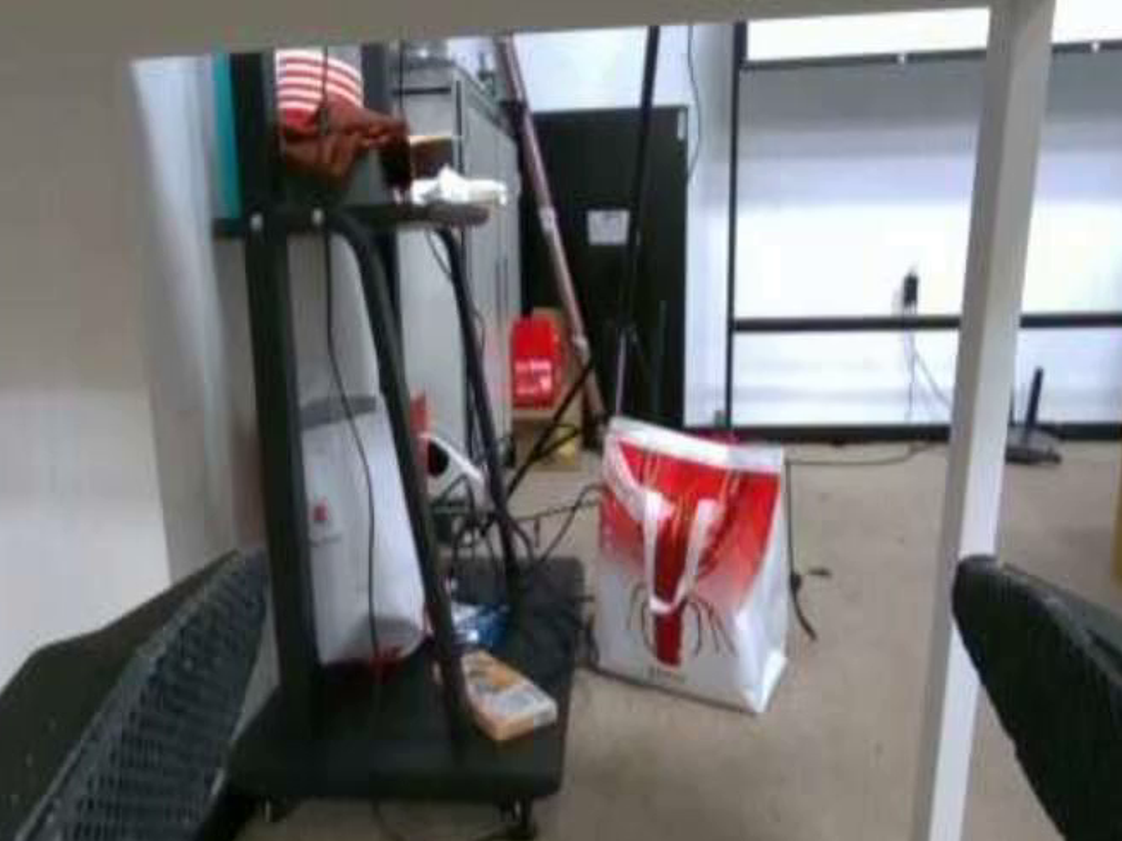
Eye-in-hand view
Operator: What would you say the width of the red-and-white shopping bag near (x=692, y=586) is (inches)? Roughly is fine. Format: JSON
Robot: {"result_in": 12}
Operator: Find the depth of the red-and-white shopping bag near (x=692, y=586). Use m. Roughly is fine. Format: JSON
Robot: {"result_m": 1.27}
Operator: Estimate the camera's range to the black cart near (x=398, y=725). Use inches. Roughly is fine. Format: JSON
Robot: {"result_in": 44}
